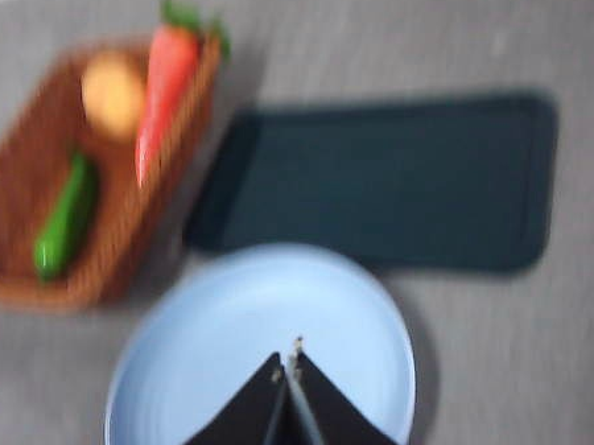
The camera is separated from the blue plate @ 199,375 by 40.4 cm.
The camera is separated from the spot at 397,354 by 35.3 cm.
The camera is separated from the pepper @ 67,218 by 48.6 cm.
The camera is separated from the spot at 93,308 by 47.1 cm.
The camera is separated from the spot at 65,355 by 45.4 cm.
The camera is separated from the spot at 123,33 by 71.7 cm.
